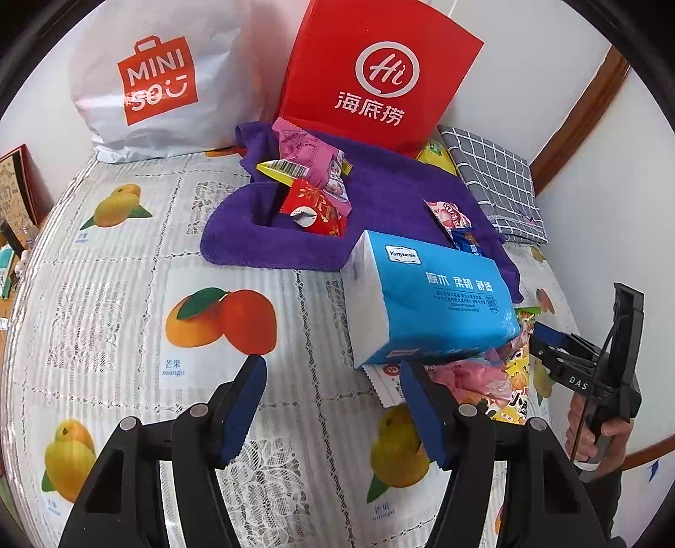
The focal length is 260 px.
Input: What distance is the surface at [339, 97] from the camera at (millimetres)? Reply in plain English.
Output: The range from the camera to the surface at [339, 97] is 261 millimetres.
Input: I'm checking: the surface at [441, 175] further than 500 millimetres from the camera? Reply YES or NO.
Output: NO
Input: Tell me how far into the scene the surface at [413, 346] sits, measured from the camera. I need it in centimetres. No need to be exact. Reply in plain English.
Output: The surface at [413, 346] is at a depth of 16 centimetres.
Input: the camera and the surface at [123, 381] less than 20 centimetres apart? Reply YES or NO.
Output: YES
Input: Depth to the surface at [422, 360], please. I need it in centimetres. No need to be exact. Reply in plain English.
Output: From where the picture was taken, the surface at [422, 360] is about 19 centimetres away.
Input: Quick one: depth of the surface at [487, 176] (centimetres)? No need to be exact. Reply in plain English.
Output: Looking through the camera, the surface at [487, 176] is about 41 centimetres away.
